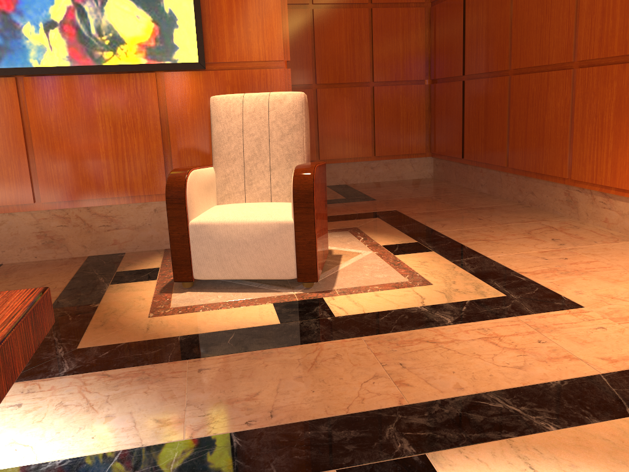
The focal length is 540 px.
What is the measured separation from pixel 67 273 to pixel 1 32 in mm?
1411

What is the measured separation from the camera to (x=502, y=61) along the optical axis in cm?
455

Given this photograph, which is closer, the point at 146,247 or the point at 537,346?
the point at 537,346

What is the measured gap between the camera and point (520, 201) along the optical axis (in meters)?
4.55

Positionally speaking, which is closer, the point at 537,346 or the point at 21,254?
the point at 537,346

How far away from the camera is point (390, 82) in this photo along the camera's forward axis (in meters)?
5.91

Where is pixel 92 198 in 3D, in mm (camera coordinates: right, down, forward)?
(-1385, -100, 3395)

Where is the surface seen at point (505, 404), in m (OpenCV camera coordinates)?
(0.56, 0.56, 1.61)

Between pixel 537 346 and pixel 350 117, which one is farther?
pixel 350 117

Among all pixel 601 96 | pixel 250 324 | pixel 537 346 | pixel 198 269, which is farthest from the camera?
pixel 601 96

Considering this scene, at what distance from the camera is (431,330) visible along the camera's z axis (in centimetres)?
214

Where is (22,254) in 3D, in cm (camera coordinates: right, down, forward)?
(-183, 25, 341)

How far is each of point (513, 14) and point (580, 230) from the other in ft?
6.12

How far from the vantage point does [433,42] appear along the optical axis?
581 cm

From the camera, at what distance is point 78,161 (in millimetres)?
3338

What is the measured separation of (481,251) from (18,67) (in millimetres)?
2878

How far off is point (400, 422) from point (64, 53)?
2.79 metres

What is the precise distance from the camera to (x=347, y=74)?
18.9 feet

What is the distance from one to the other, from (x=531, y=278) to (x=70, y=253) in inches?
108

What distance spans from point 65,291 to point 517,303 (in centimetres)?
222

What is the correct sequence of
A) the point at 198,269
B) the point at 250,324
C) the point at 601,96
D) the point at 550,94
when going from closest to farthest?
1. the point at 250,324
2. the point at 198,269
3. the point at 601,96
4. the point at 550,94

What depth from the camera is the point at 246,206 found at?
2796 mm

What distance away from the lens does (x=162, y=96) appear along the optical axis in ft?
11.1
